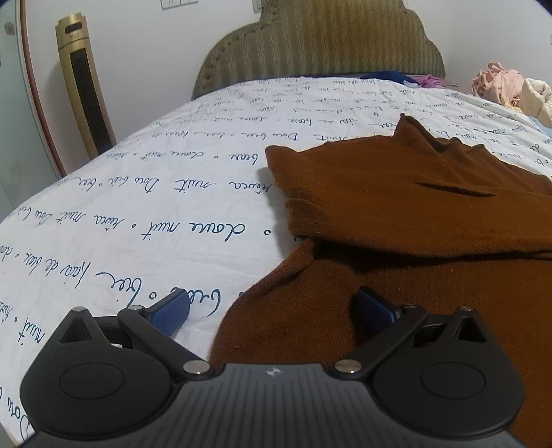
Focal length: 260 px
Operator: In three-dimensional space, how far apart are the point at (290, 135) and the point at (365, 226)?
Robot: 227 millimeters
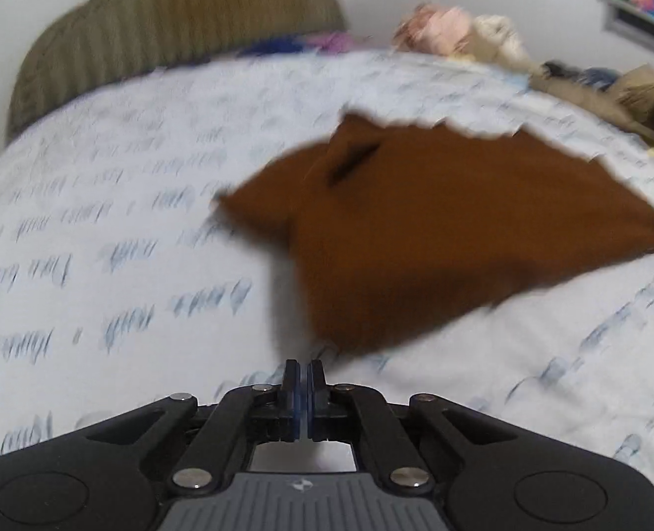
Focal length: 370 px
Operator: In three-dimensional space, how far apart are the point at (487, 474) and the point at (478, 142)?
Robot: 425 millimeters
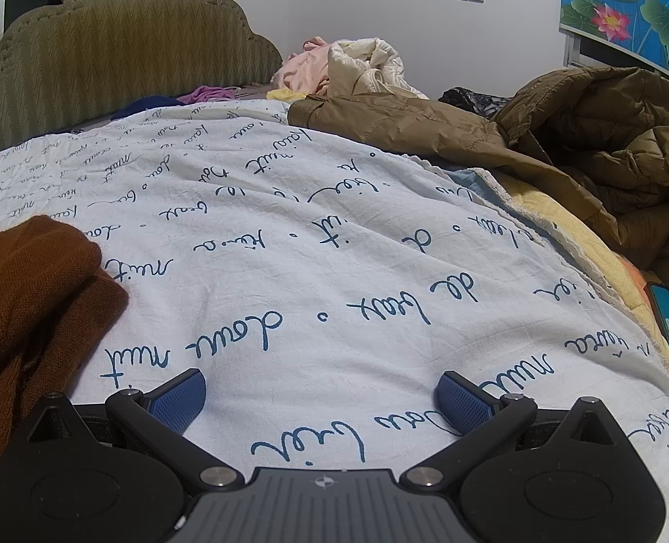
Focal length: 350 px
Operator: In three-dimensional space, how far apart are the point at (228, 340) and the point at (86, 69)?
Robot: 1510 millimeters
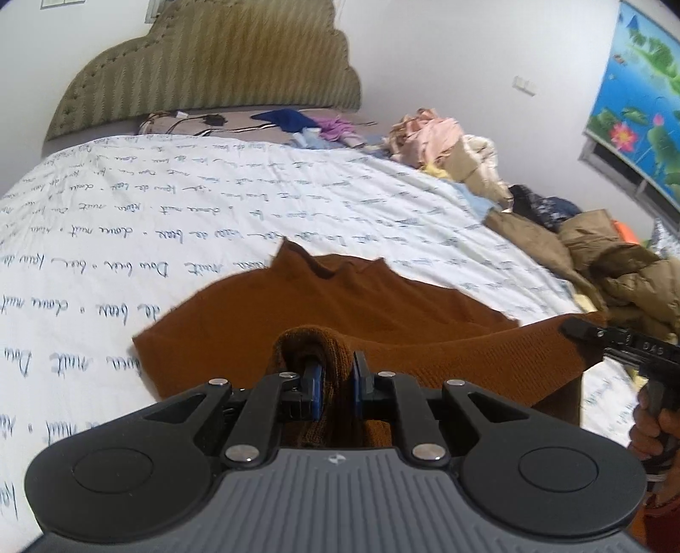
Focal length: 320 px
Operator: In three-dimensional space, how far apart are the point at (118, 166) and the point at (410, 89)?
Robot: 2226 millimeters
